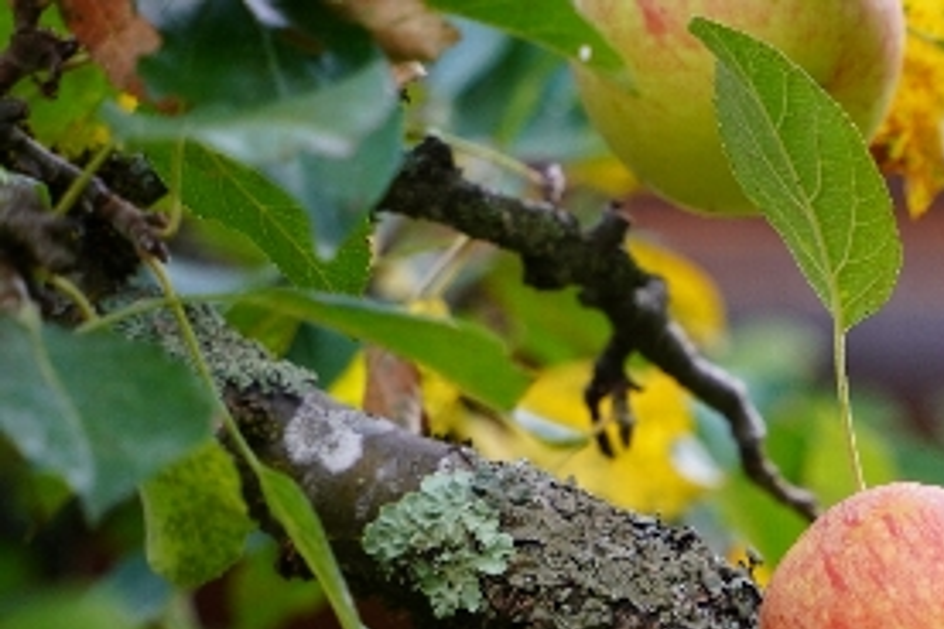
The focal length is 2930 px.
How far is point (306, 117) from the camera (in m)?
0.465
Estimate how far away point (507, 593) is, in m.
0.554
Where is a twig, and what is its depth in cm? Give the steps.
Pixel: (593, 285)
Edge pixels: (415, 148), (815, 504)
Size in the image = √((815 − 415)² + (504 − 148)²) = 535 px
Actual size ≈ 12.0 cm
Depth = focal length × actual size ÷ size in the image = 2930 × 12.0 ÷ 535 = 65.7 cm
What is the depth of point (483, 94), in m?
0.861
